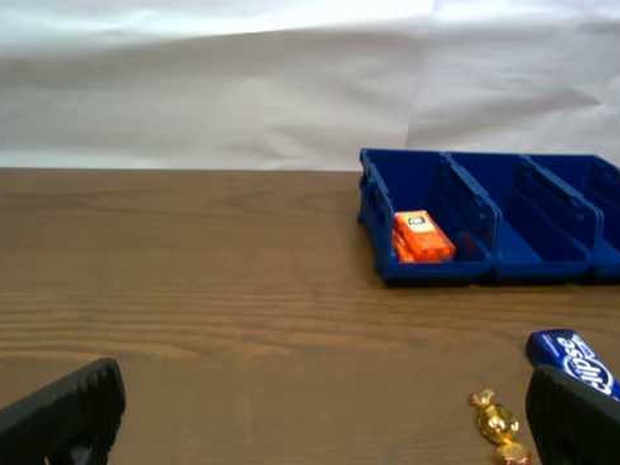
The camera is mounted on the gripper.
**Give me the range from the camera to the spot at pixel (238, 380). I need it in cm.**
30.2 centimeters

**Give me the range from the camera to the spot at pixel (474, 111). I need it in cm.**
59.5 centimeters

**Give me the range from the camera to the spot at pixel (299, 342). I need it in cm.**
33.5 centimeters

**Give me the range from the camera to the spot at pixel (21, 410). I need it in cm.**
7.3 centimeters

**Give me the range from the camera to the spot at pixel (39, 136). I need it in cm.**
57.6 centimeters

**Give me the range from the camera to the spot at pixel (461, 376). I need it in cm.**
31.2 centimeters

